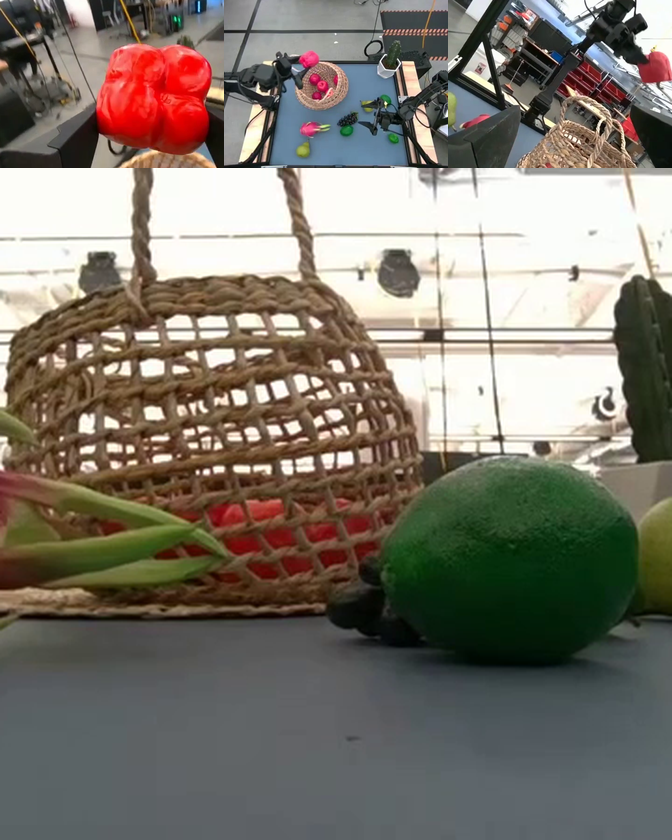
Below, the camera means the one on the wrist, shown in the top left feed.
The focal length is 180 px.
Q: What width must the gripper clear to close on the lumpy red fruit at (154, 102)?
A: Roughly 5.7 centimetres.
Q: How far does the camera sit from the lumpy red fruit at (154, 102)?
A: Roughly 8.5 centimetres.
